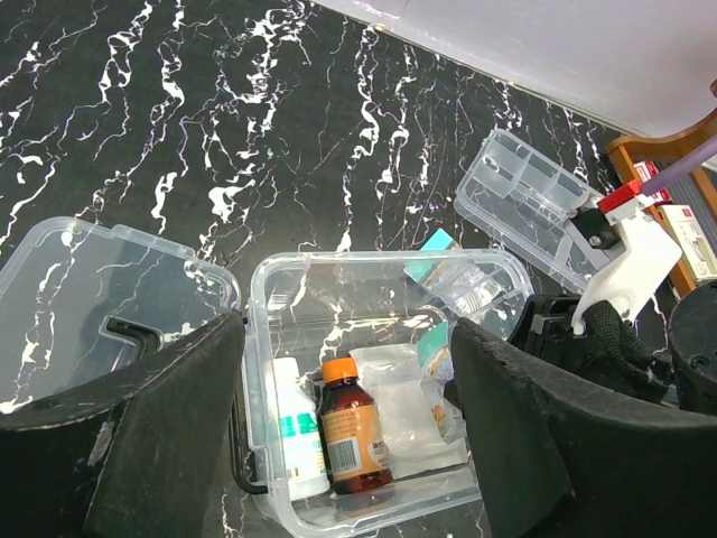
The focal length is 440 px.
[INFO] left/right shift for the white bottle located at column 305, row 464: 1.2 inches to the left
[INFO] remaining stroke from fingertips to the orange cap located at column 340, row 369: 3.4 inches
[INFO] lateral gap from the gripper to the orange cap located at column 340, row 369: 0.3 inches to the left
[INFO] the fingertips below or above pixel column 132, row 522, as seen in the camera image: above
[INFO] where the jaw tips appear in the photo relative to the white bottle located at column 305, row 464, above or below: above
